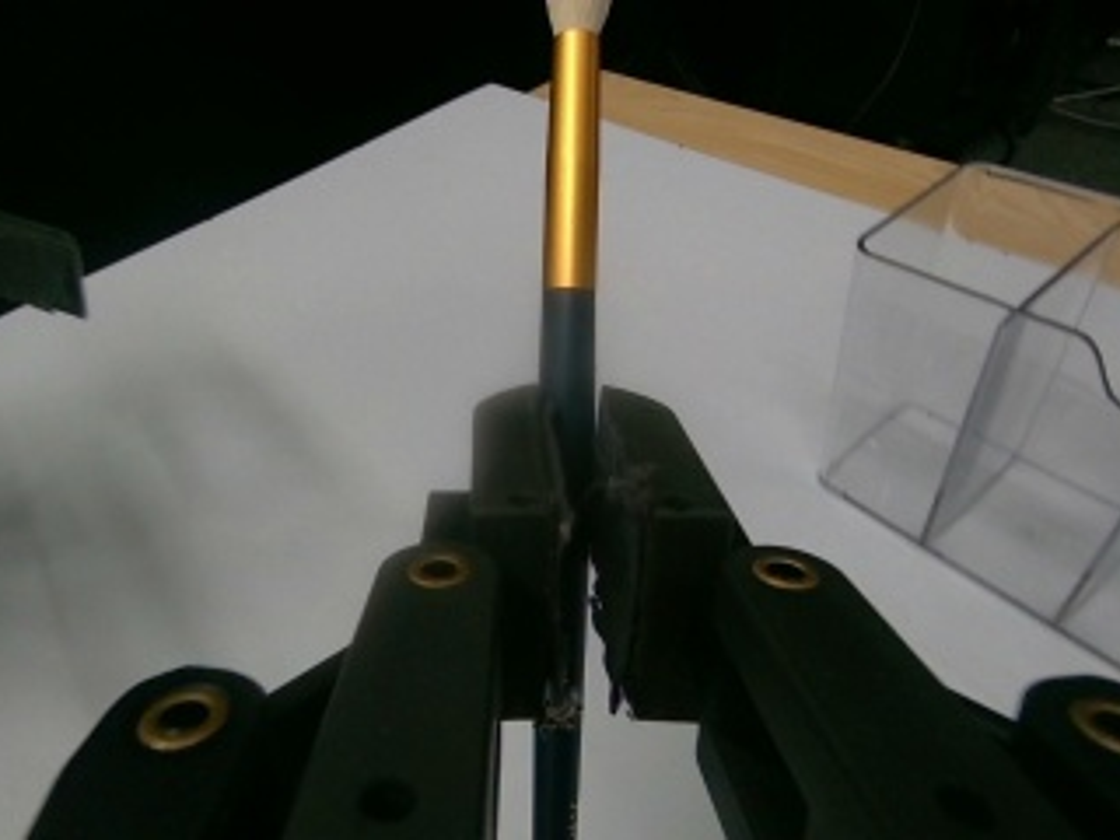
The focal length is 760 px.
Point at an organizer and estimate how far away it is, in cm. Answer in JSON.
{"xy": [1030, 425], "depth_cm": 19.5}
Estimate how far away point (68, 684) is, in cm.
27.4
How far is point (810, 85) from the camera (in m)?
1.448
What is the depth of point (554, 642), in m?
0.080
